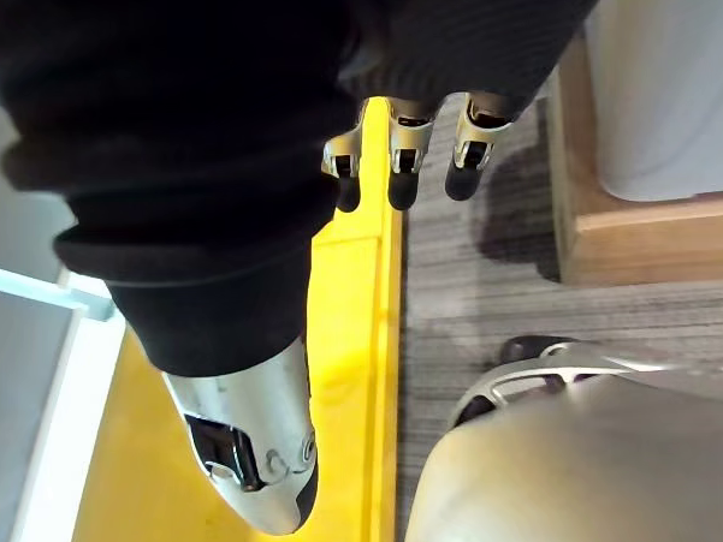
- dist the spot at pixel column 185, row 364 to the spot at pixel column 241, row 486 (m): 0.04
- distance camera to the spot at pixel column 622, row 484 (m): 0.12
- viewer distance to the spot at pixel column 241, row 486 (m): 0.08
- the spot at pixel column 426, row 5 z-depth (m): 0.05
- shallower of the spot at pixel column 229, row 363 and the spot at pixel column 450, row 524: spot at pixel column 229, row 363
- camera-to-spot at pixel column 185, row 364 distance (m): 0.06
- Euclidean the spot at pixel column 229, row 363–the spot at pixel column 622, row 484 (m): 0.13
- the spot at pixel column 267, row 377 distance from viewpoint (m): 0.07
